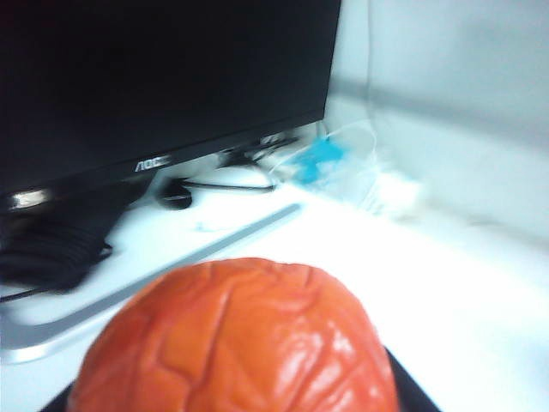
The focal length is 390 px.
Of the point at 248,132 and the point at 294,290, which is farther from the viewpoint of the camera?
the point at 248,132

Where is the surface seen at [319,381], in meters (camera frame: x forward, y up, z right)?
(0.066, -0.030, 0.006)

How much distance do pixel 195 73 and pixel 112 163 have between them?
96mm

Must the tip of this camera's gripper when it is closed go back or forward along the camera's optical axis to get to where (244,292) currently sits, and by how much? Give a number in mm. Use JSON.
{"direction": "back", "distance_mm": 19}

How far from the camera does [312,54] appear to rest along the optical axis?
414mm

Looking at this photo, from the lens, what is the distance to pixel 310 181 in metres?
0.589

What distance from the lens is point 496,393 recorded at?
0.270 m

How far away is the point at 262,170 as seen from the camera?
0.552 meters

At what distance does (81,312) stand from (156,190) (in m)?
0.184

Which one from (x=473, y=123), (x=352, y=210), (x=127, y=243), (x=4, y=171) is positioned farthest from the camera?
(x=473, y=123)

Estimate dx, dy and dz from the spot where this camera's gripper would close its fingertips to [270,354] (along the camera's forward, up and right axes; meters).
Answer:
(-0.029, 0.013, 0.007)

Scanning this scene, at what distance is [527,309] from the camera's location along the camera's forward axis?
35.2 cm

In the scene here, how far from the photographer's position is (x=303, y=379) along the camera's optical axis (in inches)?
2.56

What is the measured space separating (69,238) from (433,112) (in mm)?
537

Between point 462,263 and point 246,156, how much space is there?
33.3cm

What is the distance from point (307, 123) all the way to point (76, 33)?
278 mm

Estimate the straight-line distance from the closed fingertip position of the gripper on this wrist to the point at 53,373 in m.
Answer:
0.215

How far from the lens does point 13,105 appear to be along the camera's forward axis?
0.228 metres

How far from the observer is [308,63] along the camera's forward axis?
0.416m

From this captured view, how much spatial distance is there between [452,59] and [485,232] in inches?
10.21

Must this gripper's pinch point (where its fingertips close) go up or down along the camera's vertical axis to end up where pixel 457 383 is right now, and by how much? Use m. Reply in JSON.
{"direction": "down", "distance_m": 0.085}

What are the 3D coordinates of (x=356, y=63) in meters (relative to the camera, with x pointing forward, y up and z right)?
(0.677, 0.248, 0.129)

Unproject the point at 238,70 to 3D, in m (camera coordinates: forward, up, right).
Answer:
(0.347, 0.121, -0.039)

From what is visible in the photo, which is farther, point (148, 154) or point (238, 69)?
point (238, 69)

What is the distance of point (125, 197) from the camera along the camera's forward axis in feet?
1.255

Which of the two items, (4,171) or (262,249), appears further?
(262,249)

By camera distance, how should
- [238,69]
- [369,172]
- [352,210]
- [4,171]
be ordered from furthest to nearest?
[369,172] → [352,210] → [238,69] → [4,171]
